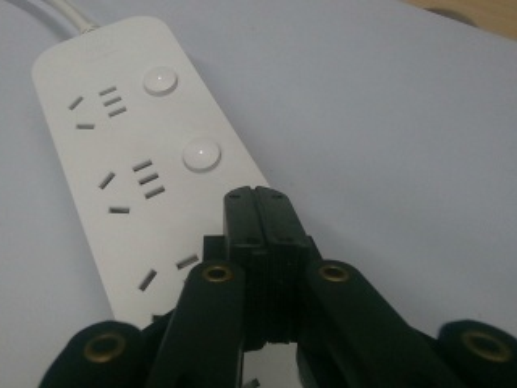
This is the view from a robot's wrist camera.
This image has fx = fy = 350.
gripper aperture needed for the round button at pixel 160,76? 1.4 cm
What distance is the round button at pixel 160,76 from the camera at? 14.8 cm
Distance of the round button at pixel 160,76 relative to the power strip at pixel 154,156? 3.8 cm
